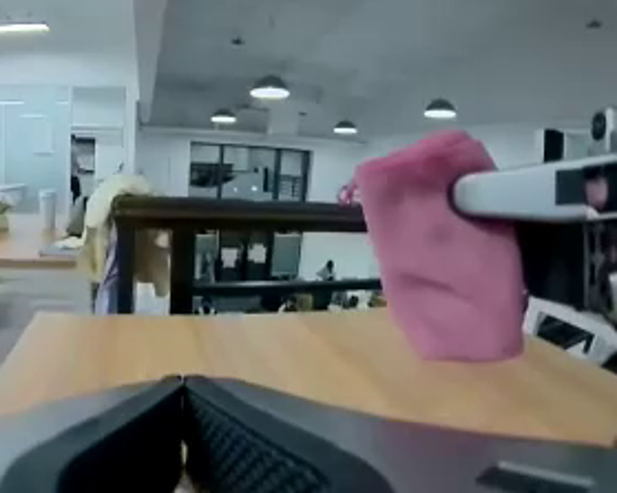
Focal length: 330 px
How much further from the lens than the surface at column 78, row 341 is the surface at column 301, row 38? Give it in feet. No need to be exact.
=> Around 13 feet
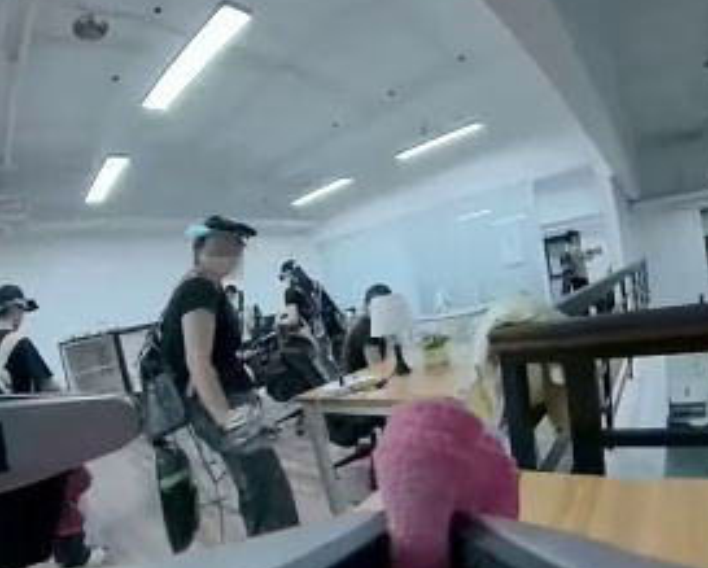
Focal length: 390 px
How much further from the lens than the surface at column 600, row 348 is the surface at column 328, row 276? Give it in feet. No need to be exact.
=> Around 18 feet
